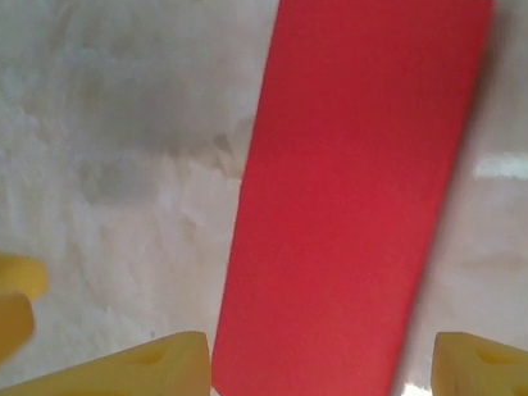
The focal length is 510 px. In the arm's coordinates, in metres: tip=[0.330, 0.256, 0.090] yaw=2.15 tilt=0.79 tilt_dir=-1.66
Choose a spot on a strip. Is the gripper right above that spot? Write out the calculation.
Strip: at (351, 239)
Going straight down, the gripper lands at: (481, 281)
Error right in the image ≈ -0.048 m
Error up in the image ≈ 0.009 m
Image right, in the arm's axes = (cos(yaw), sin(yaw)) = (cos(2.15), sin(2.15)) = (-0.547, 0.837)
Image up, in the arm's axes = (-sin(yaw), cos(yaw)) = (-0.837, -0.547)
Move = error right * image right + error up * image up = -0.048 * (-0.547, 0.837) + 0.009 * (-0.837, -0.547) = (0.019, -0.045) m
Target = tip + move = (0.330, 0.256) + (0.019, -0.045) = (0.349, 0.211) m
Distance to move = sqrt(0.019^2 + (-0.045)^2) = 0.049 m
Lined up (within 0.02 m)? 0.049 >= 0.02, so no
